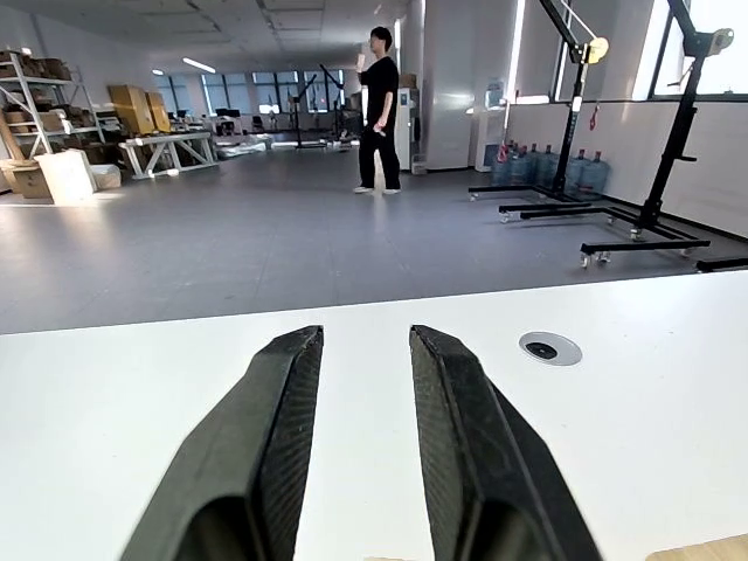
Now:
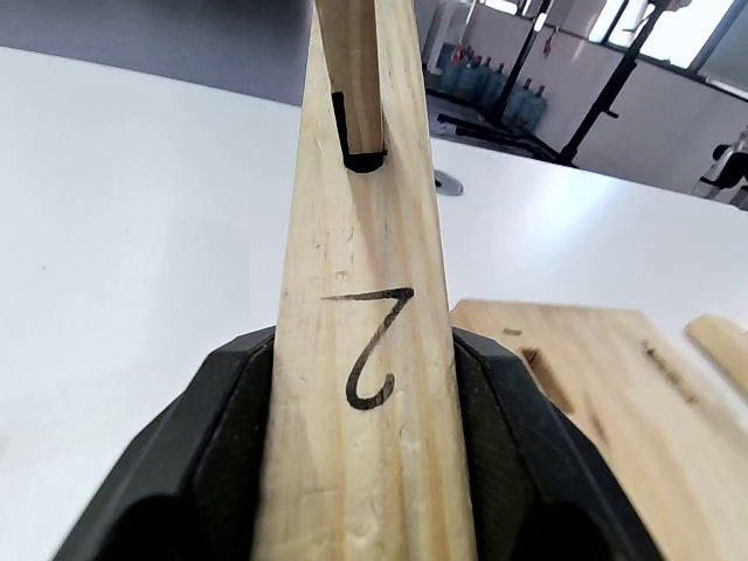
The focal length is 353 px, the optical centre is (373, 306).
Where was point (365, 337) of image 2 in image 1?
out of view
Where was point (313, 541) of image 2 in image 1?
out of view
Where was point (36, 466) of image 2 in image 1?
out of view
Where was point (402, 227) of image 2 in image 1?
out of view
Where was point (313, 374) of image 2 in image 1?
out of view
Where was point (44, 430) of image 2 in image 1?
out of view
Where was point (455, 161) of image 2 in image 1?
[560, 304]
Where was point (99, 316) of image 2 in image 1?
out of view
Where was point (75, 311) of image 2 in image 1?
out of view
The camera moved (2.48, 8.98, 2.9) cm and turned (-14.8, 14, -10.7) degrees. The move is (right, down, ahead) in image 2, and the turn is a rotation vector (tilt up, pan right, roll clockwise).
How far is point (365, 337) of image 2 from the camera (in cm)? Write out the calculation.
Same point in image 1: out of view, so can't triangulate
Depth: about 8.1 cm
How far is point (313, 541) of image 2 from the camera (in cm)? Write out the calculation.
Same point in image 1: out of view, so can't triangulate
Depth: about 6.4 cm
